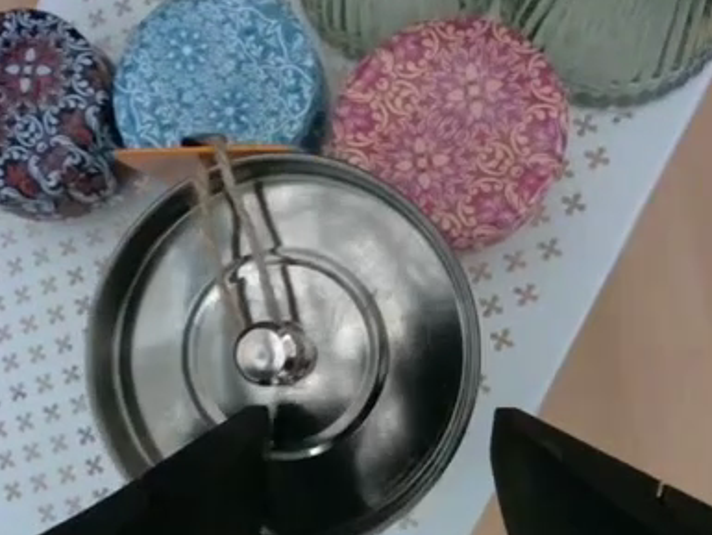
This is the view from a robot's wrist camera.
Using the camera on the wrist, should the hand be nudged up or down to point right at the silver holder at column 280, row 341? up
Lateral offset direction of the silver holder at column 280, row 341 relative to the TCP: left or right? left
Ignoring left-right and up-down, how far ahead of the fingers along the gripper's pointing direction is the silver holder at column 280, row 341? 0.6 centimetres
